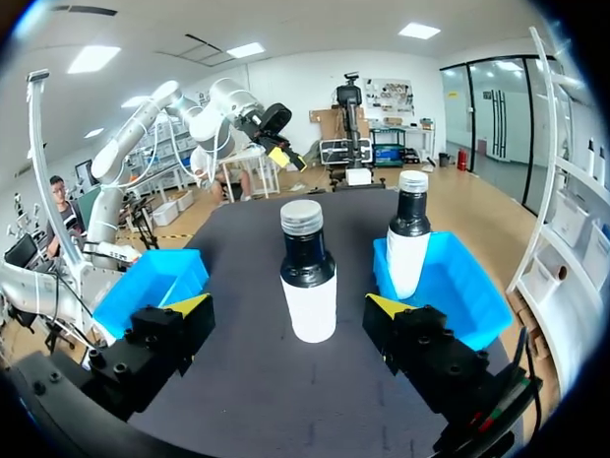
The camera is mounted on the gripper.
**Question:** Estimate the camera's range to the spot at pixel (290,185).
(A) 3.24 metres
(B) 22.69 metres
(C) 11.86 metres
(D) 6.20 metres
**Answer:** (A) 3.24 metres

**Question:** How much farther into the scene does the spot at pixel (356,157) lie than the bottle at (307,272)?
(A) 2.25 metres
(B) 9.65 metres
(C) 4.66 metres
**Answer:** (A) 2.25 metres

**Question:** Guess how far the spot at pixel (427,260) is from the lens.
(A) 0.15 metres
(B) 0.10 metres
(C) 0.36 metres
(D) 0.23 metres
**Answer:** (C) 0.36 metres

